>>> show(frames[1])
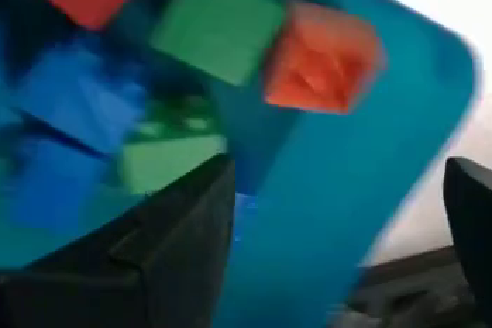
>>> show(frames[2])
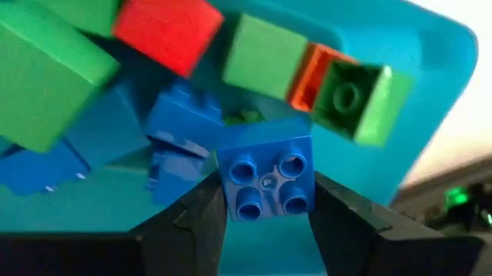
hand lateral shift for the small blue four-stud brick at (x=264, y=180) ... Left by 0.004 m.
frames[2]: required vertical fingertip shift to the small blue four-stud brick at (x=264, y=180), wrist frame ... Up by 0.012 m.
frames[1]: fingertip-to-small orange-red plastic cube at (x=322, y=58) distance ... 0.053 m.
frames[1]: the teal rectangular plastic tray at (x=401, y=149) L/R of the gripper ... Right.
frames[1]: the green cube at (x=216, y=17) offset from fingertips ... Left by 0.036 m; up by 0.031 m; forward by 0.038 m.
